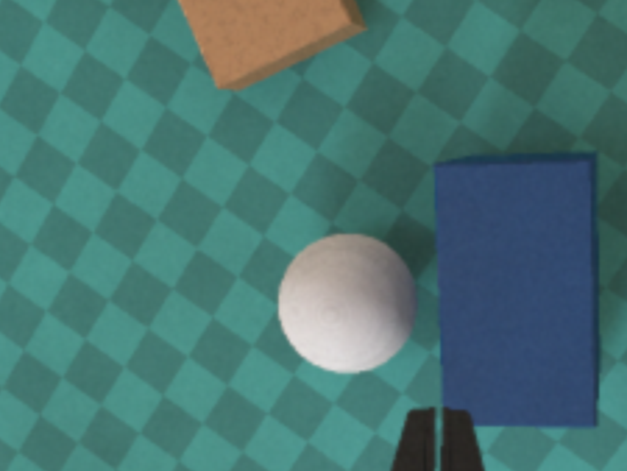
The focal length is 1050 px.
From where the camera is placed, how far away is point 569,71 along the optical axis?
326 millimetres

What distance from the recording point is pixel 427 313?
13.66 inches

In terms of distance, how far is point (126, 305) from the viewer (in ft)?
1.235

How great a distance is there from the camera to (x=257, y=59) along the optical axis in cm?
33.2

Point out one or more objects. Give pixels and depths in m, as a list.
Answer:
- ball (346, 302): 0.309 m
- box (519, 288): 0.264 m
